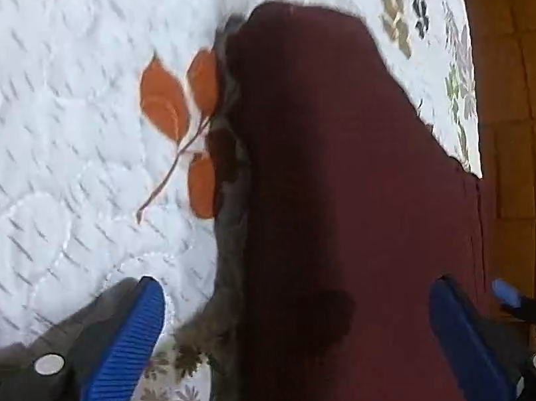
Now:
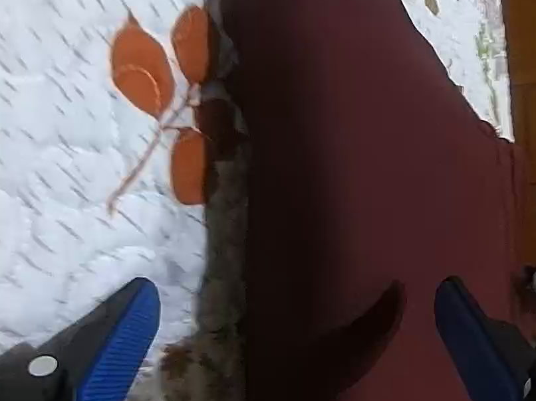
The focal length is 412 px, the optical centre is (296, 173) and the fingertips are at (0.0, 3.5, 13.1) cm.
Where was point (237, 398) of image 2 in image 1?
[235, 399]
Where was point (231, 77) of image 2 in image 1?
[234, 111]
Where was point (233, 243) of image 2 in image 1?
[235, 255]
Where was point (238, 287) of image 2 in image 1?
[238, 294]
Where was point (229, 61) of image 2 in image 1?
[232, 98]
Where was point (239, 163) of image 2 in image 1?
[240, 186]
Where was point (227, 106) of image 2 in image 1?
[230, 136]
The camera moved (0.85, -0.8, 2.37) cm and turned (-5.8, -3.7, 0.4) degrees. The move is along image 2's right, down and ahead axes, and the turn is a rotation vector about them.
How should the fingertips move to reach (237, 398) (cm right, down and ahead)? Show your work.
In image 1: (235, 399)
Lens distortion: large, but it mostly cancels out here
With the camera's turn undone = (235, 399) rotated by (5.8, 3.7, -0.4) degrees = (266, 346)
Disparity in y = 346 - 398 = -52 px
Pixels from centre = 346 - 173 = 173 px
Depth = (focal length * move down - pixels from centre * move ahead) / disparity = (412 * (-0.8) - 173 * 2.37) / (-52) = (-329.6 - 410.01) / (-52) = -739.61 / (-52) = 14.2 cm
Right of the camera: about -2.3 cm
Down from the camera: about 8.8 cm
From the fingertips = (right, down, depth) - fingertips = (-2.3, 8.8, 14.2) - (0.0, 3.5, 13.1) = (-2.3, 5.3, 1.1) cm
Between the fingers? no
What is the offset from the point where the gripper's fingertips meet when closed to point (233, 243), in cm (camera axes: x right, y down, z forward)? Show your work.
In image 1: (235, 255)
Lens distortion: small
With the camera's turn undone = (235, 255) rotated by (5.8, 3.7, -0.4) degrees = (263, 212)
Disparity in y = 212 - 243 = -31 px
Pixels from centre = 212 - 173 = 39 px
Depth = (focal length * move down - pixels from centre * move ahead) / disparity = (412 * (-0.8) - 39 * 2.37) / (-31) = (-329.6 - 92.43) / (-31) = -422.03 / (-31) = 13.6 cm
Right of the camera = (x - centre x) * depth / focal length = (233 - 296) * 13.6 / 412 = -2.1 cm
Down from the camera = (y - centre y) * depth / focal length = (243 - 173) * 13.6 / 412 = 2.3 cm
From the fingertips = (right, down, depth) - fingertips = (-2.1, 2.3, 13.6) - (0.0, 3.5, 13.1) = (-2.1, -1.2, 0.5) cm
Between the fingers? maybe
